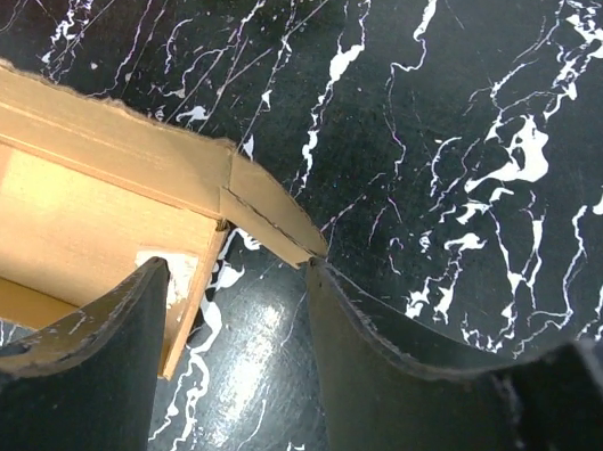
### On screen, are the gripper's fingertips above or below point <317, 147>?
Below.

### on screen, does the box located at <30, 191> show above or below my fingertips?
Above.

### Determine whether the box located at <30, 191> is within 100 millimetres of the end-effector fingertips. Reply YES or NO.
NO.

